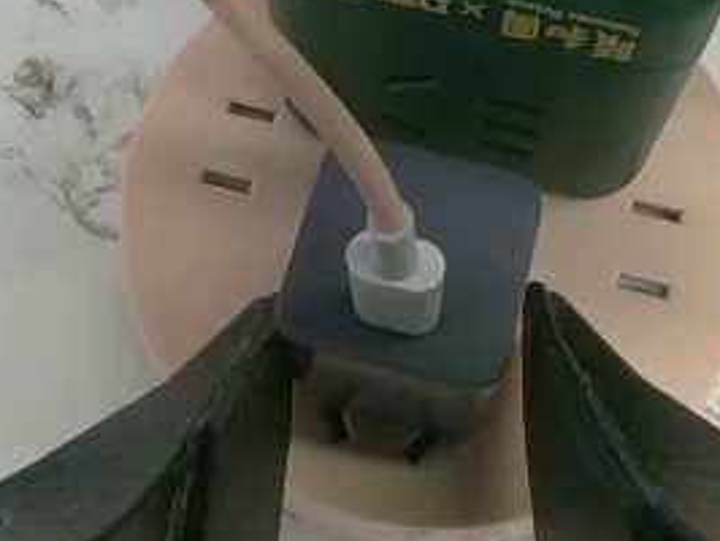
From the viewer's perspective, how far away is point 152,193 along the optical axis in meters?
0.183

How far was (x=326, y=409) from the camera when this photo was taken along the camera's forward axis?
0.161 meters

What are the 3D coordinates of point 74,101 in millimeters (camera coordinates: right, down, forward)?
(-55, -33, 205)

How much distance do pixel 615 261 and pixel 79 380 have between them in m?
0.094

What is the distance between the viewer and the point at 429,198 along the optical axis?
13.5cm

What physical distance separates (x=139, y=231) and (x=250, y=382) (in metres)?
0.073

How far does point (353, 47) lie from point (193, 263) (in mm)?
55

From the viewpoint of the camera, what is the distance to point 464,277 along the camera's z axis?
132mm

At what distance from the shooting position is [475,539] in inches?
6.85

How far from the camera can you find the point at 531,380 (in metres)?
0.134

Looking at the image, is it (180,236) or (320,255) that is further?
(180,236)

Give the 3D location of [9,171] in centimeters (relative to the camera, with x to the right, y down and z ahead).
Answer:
(-6.5, -1.9, 20.0)

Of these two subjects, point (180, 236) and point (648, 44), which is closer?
point (648, 44)

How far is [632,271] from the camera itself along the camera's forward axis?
0.175 m

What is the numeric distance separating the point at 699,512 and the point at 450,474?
90 mm

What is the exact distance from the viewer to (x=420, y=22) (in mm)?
125

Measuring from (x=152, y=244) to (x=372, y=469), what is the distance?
52 mm

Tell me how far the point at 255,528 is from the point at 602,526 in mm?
41

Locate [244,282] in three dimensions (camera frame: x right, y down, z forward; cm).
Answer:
(-1.8, 0.2, 17.2)

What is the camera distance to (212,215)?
17.9 cm
